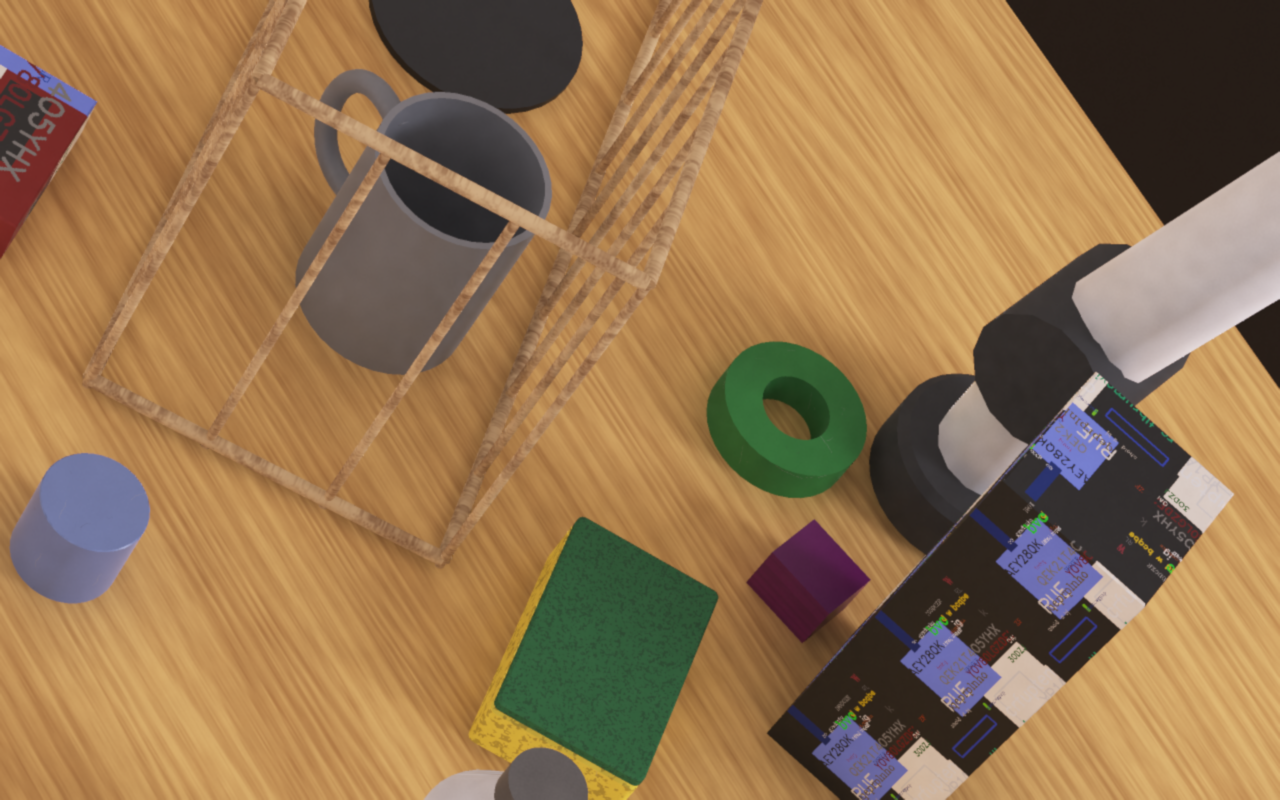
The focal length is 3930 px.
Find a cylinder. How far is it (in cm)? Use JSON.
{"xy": [79, 528], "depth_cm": 147.8}
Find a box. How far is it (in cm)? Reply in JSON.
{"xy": [1005, 605], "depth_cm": 149.2}
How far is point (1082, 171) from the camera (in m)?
1.865
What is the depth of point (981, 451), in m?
1.664
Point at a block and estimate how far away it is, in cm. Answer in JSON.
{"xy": [808, 580], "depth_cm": 163.0}
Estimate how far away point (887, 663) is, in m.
1.546
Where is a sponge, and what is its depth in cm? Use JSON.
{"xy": [596, 660], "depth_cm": 155.3}
